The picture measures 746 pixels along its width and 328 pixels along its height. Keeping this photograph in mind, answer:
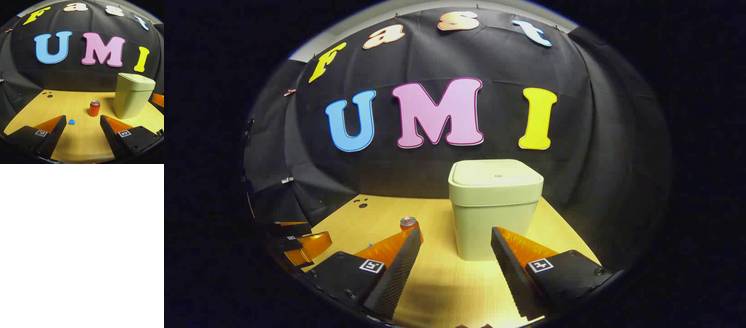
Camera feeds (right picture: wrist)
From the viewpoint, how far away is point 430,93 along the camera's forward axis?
48.0cm

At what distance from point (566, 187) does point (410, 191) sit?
83.9 centimetres

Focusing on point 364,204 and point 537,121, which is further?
point 364,204

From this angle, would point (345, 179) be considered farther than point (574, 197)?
Yes

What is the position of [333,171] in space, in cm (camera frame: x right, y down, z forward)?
(-75.8, 2.3, 67.6)

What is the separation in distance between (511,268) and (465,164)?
31.7 centimetres

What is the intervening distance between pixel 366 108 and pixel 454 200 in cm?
57.5

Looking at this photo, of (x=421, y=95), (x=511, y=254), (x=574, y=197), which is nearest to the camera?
(x=511, y=254)

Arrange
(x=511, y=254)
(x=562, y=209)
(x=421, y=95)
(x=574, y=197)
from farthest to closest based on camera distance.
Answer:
(x=562, y=209) > (x=574, y=197) > (x=421, y=95) > (x=511, y=254)

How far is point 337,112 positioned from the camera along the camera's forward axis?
47.0cm

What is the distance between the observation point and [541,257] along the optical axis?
7.4 cm

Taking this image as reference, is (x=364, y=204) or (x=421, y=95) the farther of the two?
(x=364, y=204)

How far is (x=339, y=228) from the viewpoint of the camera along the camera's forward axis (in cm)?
44.0

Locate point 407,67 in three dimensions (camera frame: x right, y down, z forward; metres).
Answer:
(-0.192, -0.458, 0.433)

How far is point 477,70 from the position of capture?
429mm

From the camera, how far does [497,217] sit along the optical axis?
0.835 feet

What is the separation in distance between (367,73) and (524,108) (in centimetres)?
70.0

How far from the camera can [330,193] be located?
720 millimetres

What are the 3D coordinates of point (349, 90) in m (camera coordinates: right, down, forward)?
(-0.497, -0.417, 0.454)

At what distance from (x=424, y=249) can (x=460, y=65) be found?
2.444 ft

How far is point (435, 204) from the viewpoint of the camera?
0.69 meters

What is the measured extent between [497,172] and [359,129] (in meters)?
0.62

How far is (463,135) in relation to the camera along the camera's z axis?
54.9 centimetres
